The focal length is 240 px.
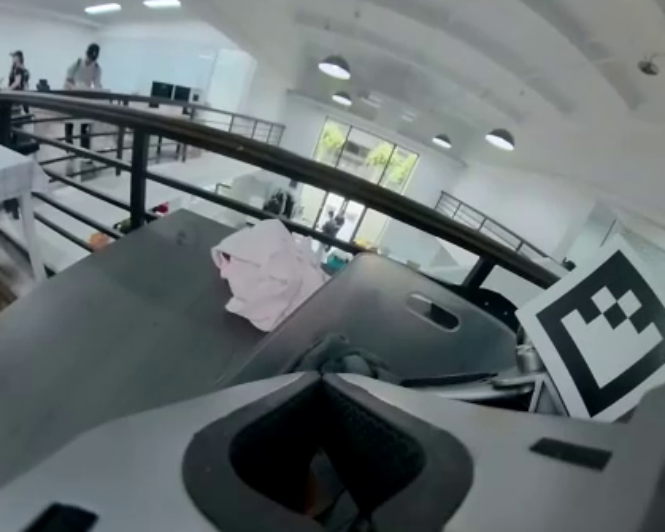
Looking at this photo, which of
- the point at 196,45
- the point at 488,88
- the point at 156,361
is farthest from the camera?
the point at 488,88

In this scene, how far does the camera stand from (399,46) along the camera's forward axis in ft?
11.973

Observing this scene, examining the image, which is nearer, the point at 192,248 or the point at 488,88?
the point at 192,248

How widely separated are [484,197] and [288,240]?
6.637 meters

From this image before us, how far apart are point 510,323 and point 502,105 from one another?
19.024 ft

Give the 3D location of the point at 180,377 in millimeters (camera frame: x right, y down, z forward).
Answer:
(-221, 166, 297)

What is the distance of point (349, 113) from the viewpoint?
576.3 centimetres

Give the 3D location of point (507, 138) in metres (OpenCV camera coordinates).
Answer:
(2.945, -2.077, 3.231)

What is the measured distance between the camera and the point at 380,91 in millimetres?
5261

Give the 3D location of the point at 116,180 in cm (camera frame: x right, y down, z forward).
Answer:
(-242.0, -95.0, 201.0)

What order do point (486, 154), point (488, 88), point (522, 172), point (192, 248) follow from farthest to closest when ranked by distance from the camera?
point (486, 154)
point (522, 172)
point (488, 88)
point (192, 248)

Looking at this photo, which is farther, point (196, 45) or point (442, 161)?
point (442, 161)

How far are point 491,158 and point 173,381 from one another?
751.5 cm

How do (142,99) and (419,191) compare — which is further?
(419,191)

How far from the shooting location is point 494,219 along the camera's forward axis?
16.218ft

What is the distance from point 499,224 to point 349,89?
4.982m

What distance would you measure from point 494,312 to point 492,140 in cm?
424.3

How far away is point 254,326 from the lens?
0.437 meters

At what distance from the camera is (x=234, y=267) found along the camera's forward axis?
1.656 ft

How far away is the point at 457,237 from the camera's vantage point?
798 mm

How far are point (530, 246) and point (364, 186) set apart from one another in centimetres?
465.4

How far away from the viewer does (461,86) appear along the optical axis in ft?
13.376

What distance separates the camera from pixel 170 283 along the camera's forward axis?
43.4cm
